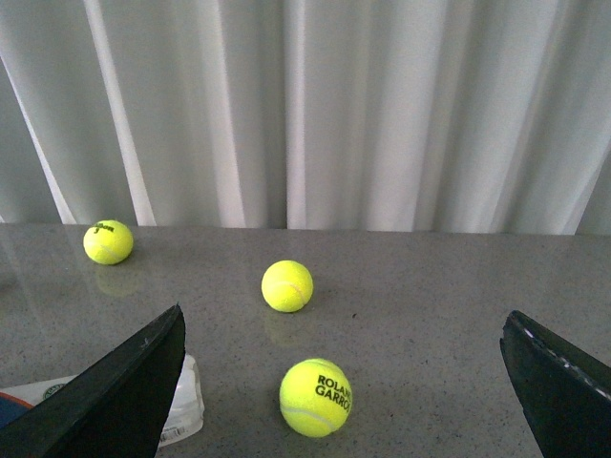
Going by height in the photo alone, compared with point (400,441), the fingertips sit higher.
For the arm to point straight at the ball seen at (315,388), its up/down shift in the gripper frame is 21.7 cm down.
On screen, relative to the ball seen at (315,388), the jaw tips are higher.
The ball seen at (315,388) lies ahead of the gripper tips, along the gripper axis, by 14.6 cm.
